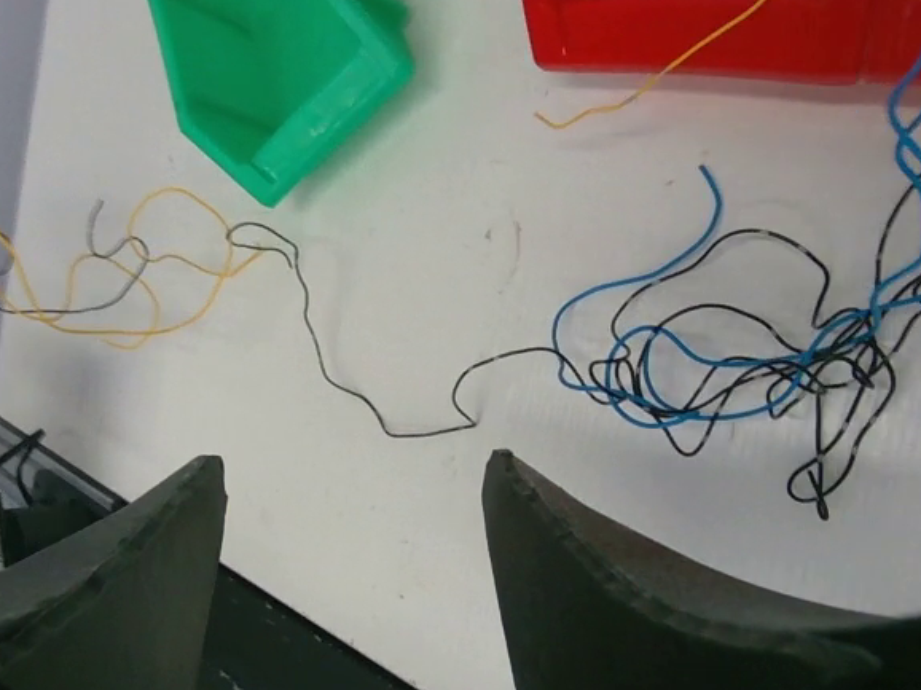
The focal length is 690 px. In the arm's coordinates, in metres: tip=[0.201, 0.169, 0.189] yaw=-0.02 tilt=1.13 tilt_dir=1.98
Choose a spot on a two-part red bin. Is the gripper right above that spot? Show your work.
Two-part red bin: pixel (821, 39)
Going straight down, the gripper lands at: (645, 452)
Gap right in the image ≈ 0.073 m
Gap up in the image ≈ 0.129 m
Image right, in the arm's axes = (cos(yaw), sin(yaw)) = (cos(-0.02), sin(-0.02)) = (1.000, -0.020)
Image up, in the arm's axes = (-sin(yaw), cos(yaw)) = (0.020, 1.000)
Move = gap right × image right + gap up × image up = 0.073 × (1.000, -0.020) + 0.129 × (0.020, 1.000) = (0.076, 0.128) m
New position = tip + move = (0.201, 0.169) + (0.076, 0.128) = (0.277, 0.297) m
Length of the move = √(0.076² + 0.128²) = 0.149 m
Lined up (within 0.02 m)? 0.149 ≥ 0.02, so no
